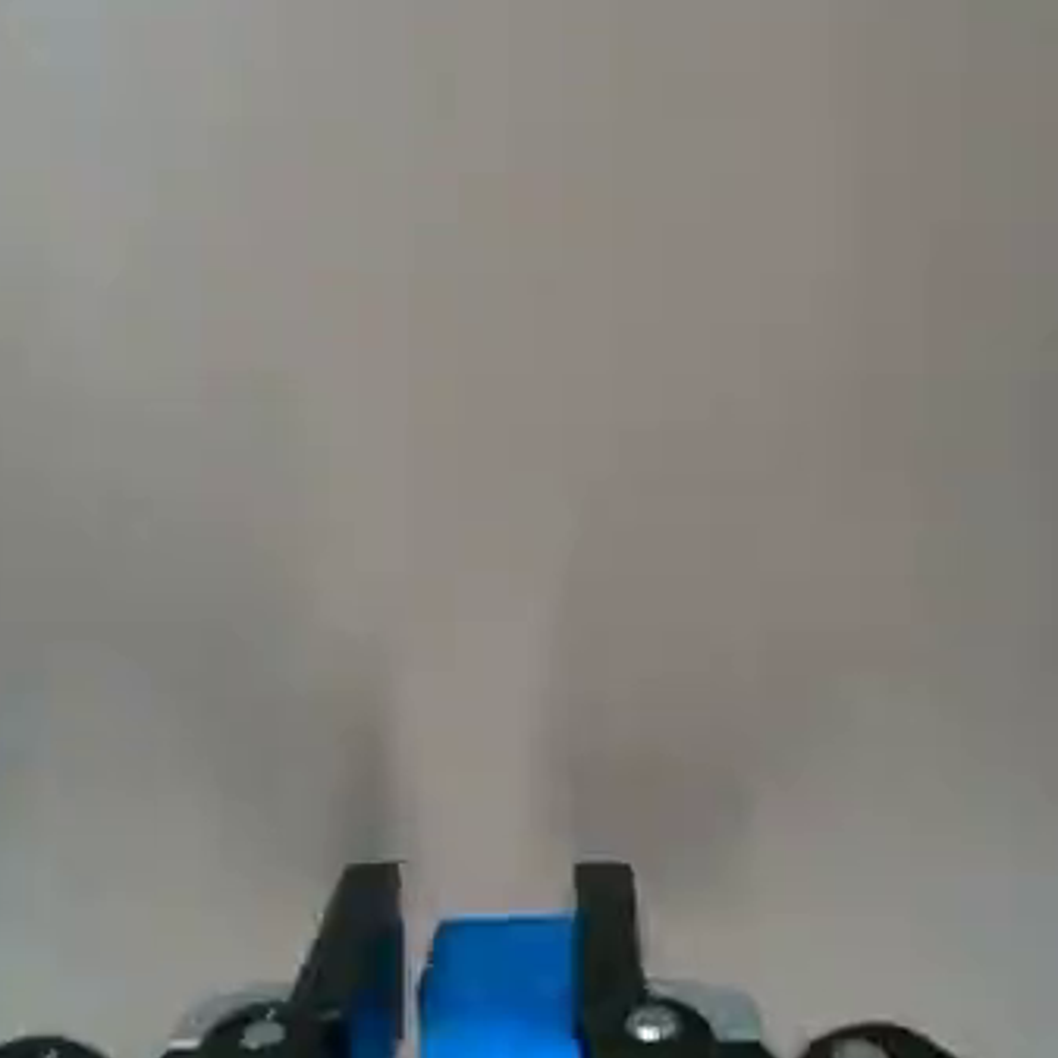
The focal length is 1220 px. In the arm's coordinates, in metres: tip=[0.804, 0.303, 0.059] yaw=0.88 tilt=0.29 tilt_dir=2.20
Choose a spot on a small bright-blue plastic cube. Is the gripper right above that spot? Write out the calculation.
Small bright-blue plastic cube: pixel (497, 1018)
Spot straight below the gripper: (496, 917)
Offset right in the image ≈ -0.001 m
Offset up in the image ≈ -0.008 m
Image right, in the arm's axes = (cos(yaw), sin(yaw)) = (cos(0.88), sin(0.88)) = (0.637, 0.771)
Image up, in the arm's axes = (-sin(yaw), cos(yaw)) = (-0.771, 0.637)
Move = offset right × image right + offset up × image up = -0.001 × (0.637, 0.771) + (-0.008) × (-0.771, 0.637) = (0.006, -0.006) m
New position = tip + move = (0.804, 0.303) + (0.006, -0.006) = (0.810, 0.297) m
Distance to move = √(0.006² + (-0.006)²) = 0.008 m
Lined up (within 0.02 m)? 0.008 < 0.02, so yes
